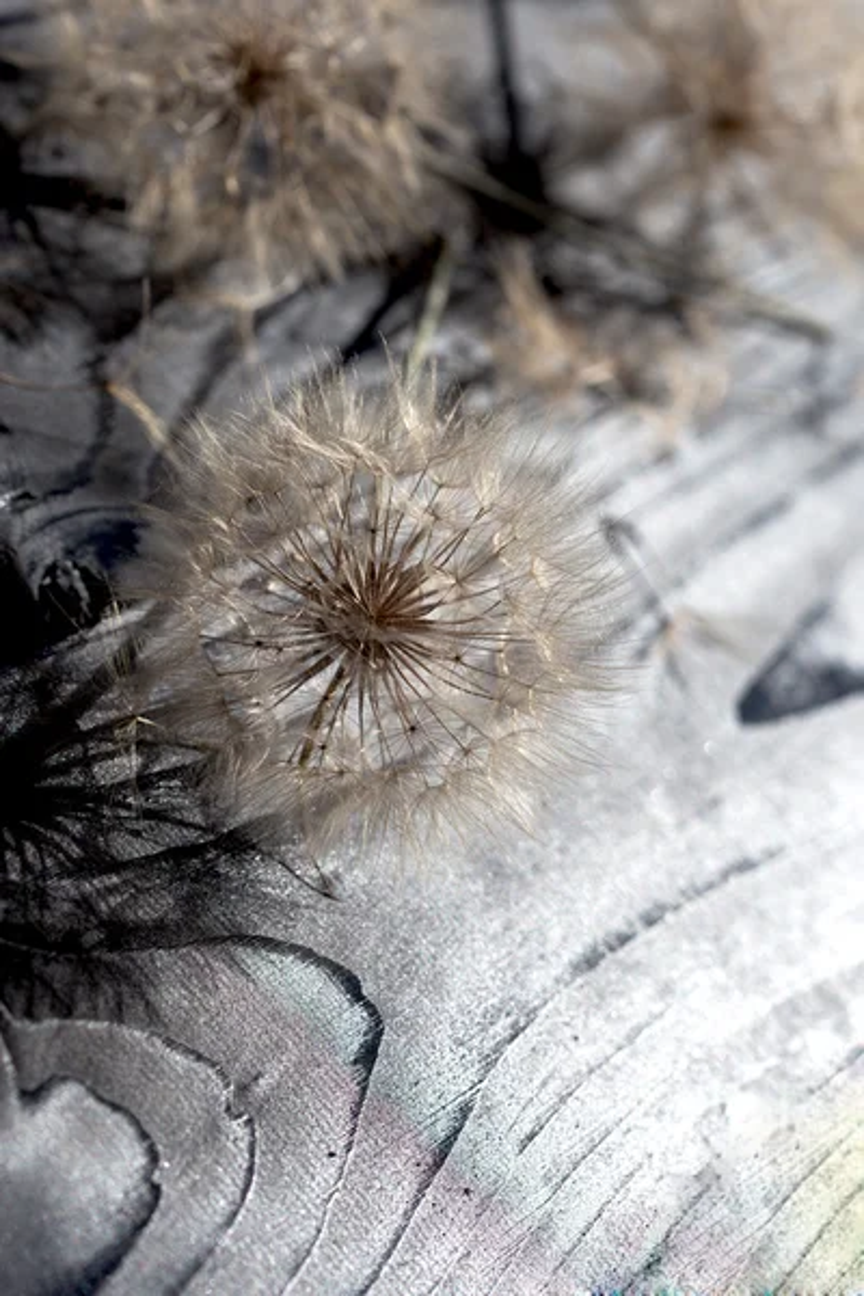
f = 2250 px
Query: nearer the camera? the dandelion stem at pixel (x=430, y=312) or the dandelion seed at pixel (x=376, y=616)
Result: the dandelion seed
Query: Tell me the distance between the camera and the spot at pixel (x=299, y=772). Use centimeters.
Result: about 19.8 cm
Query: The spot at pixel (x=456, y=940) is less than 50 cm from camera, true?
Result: yes
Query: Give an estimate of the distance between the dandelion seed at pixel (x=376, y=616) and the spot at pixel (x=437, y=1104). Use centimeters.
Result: about 4.3 cm
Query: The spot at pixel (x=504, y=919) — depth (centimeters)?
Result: about 20.4 cm
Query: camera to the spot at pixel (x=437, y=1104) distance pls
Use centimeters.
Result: about 19.3 cm
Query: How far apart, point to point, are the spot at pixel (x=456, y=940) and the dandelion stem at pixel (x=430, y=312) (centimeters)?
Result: about 7.8 cm
